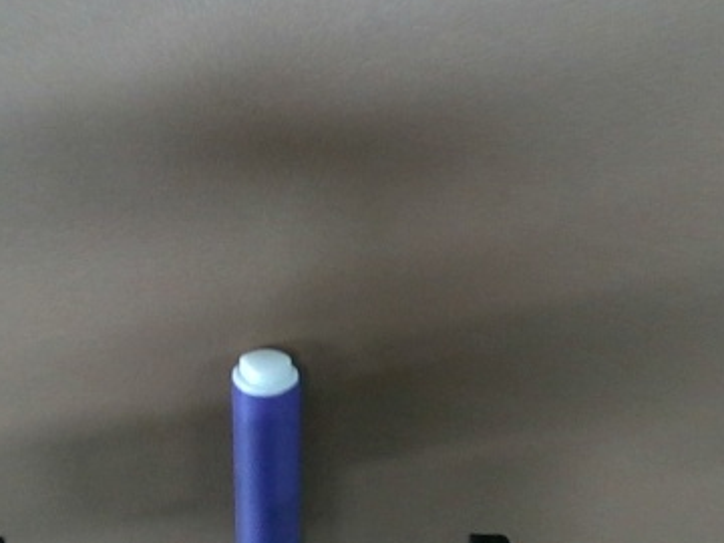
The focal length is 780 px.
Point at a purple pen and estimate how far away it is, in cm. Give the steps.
Pixel: (266, 377)
Edges: (238, 541), (298, 541)
Apparent size = 298 − 238 = 60 px
Physical size ≈ 1.4 cm
Depth = focal length × physical size ÷ apparent size = 780 × 1.4 ÷ 60 = 18.2 cm
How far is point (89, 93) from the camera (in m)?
0.154
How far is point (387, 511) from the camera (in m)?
0.183
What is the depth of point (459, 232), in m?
0.161
